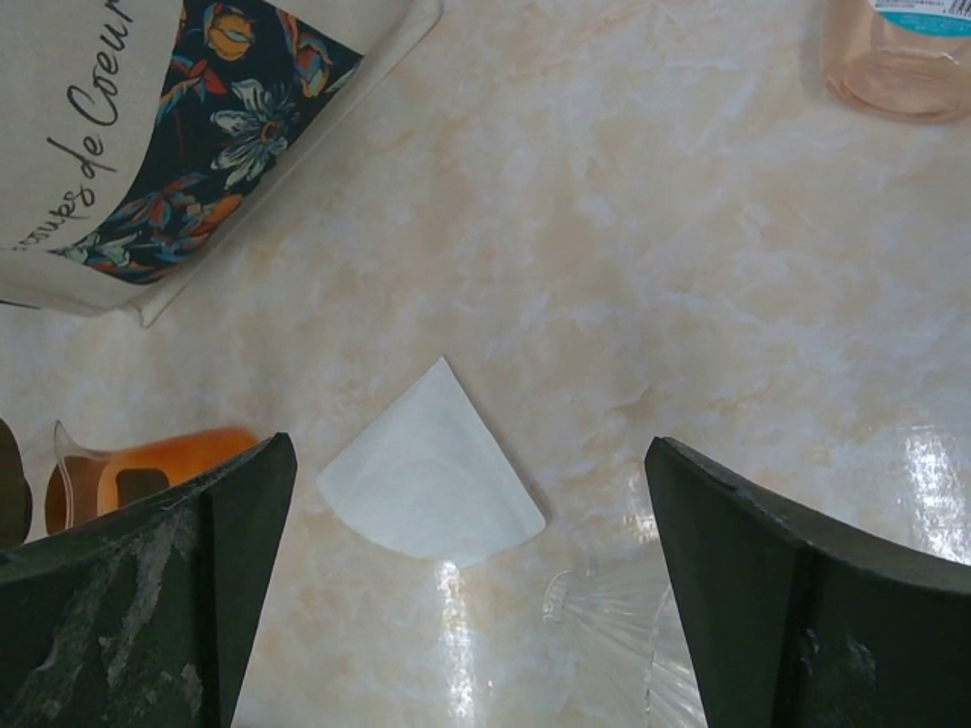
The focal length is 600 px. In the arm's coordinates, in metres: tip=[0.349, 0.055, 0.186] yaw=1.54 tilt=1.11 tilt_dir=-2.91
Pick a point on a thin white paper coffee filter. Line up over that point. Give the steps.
Thin white paper coffee filter: pixel (422, 484)
Going straight down, the gripper lands at: (631, 460)
Error right in the image: about -0.124 m
Error up in the image: about -0.014 m
Image right, in the arm's axes = (cos(yaw), sin(yaw)) = (cos(1.54), sin(1.54)) = (0.031, 1.000)
Image up, in the arm's axes = (-sin(yaw), cos(yaw)) = (-1.000, 0.031)
Move = error right * image right + error up * image up = -0.124 * (0.031, 1.000) + (-0.014) * (-1.000, 0.031) = (0.010, -0.124) m
New position = tip + move = (0.349, 0.055) + (0.010, -0.124) = (0.359, -0.069) m
Distance to move = sqrt(0.010^2 + (-0.124)^2) = 0.124 m
Lined up already (within 0.02 m)? 0.124 >= 0.02, so no
